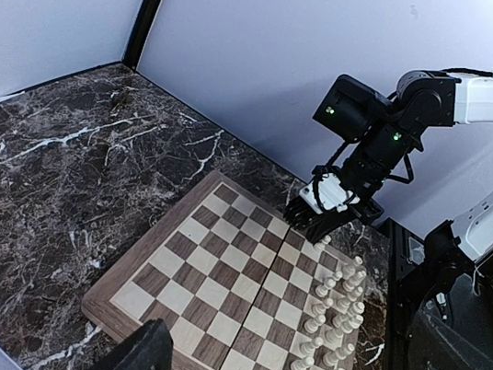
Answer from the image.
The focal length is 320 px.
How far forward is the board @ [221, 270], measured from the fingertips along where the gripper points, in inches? Roughly 8.1 in ahead of the tips.
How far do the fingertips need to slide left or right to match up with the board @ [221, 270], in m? Close to 0.075 m left.
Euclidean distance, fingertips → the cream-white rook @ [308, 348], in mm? About 258 mm.
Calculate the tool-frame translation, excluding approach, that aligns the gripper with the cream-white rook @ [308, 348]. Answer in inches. Move 0.9 in right and 8.5 in down.
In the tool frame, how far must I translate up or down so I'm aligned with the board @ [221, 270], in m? Move the gripper 0.156 m down.
